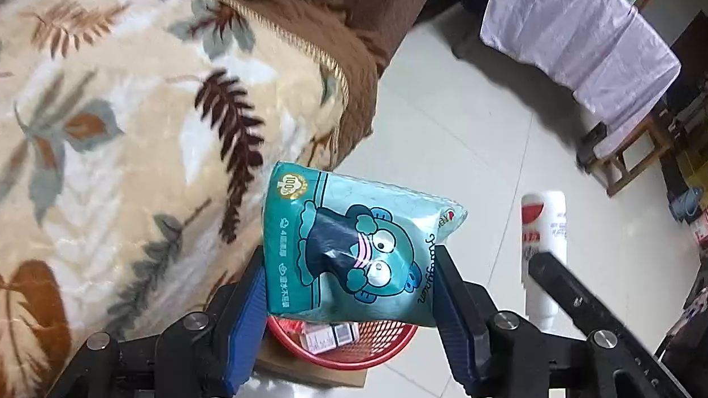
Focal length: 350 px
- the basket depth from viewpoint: 44.3 centimetres.
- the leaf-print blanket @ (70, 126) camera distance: 24.6 centimetres.
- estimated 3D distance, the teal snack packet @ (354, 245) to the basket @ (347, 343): 40.8 centimetres.
